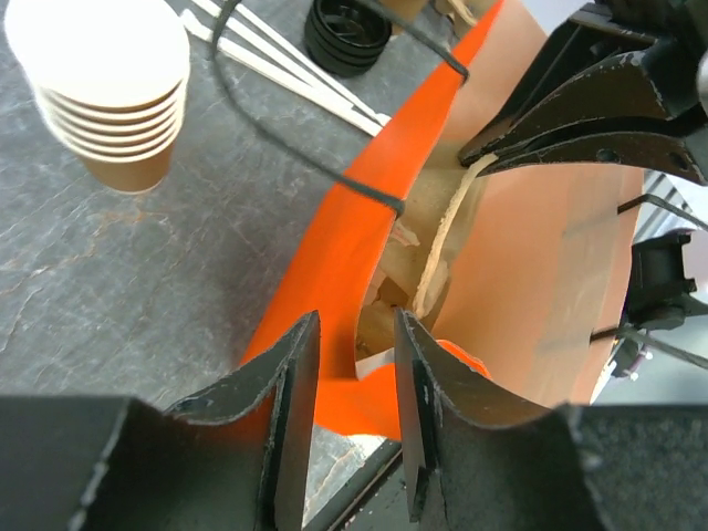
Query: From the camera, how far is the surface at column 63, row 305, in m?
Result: Approx. 0.337m.
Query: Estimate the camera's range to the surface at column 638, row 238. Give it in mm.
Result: Approx. 623mm.
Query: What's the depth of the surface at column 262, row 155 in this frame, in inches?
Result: Approx. 17.1in.
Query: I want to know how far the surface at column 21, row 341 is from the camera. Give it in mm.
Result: Approx. 321mm.
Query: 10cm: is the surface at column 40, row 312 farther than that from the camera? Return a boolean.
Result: True
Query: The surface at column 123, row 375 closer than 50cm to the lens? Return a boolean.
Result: True
